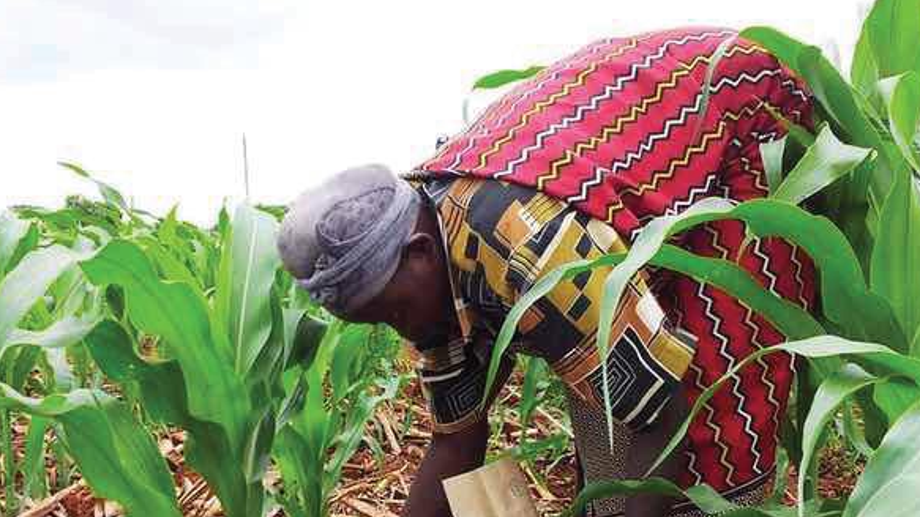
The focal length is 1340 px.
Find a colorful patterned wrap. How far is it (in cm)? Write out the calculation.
Pixel: (657, 169)
Endpoints: (594, 43), (774, 462)
Apparent span = √((774 − 594)² + (462 − 43)²) = 456 px
True span ≈ 73.6 cm
Depth = focal length × true span / apparent span = 1340 × 73.6 / 456 = 216.3 cm
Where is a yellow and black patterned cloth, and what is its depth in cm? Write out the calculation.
Pixel: (553, 323)
Endpoints: (417, 185), (666, 399)
Apparent span = √((666 − 417)² + (399 − 185)²) = 328 px
True span ≈ 50.1 cm
Depth = focal length × true span / apparent span = 1340 × 50.1 / 328 = 204.7 cm
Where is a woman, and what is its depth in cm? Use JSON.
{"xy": [540, 227], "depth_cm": 202.1}
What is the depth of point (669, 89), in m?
2.162
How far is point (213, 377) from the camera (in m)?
2.033
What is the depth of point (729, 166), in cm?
221.0
